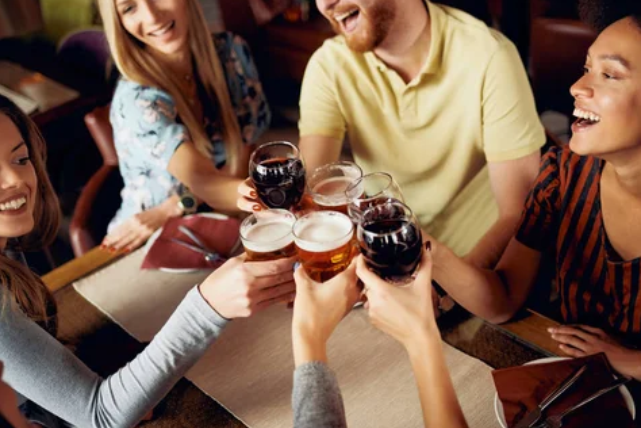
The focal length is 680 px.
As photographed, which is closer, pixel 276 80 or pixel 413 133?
pixel 413 133

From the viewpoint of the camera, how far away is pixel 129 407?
52.0 inches

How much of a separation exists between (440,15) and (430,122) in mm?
319

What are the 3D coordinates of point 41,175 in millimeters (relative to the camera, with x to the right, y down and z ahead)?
(-740, -102, 1826)

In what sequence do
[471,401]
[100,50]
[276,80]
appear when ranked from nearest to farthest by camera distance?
1. [471,401]
2. [100,50]
3. [276,80]

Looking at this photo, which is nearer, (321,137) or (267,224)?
(267,224)

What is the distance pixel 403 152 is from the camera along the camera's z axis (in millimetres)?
2200

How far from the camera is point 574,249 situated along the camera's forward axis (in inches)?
66.2

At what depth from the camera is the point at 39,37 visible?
4.37 metres

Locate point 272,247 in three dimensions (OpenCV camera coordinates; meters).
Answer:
(-0.10, 0.07, 1.38)

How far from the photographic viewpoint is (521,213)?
6.11ft

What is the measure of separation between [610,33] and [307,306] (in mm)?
899

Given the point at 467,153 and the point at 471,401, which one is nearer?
the point at 471,401

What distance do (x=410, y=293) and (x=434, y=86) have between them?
1.03 meters

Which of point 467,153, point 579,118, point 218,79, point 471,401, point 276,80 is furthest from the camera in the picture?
point 276,80

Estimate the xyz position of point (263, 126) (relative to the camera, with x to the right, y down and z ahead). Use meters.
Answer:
(-0.24, -0.37, 2.90)

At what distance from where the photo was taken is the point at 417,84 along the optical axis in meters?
2.06

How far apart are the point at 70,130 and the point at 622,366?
8.72 feet

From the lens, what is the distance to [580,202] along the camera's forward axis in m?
1.66

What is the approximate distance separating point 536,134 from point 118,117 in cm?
139

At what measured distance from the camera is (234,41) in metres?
2.78

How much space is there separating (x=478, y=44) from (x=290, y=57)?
2.66 meters

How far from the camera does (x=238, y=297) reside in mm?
1336
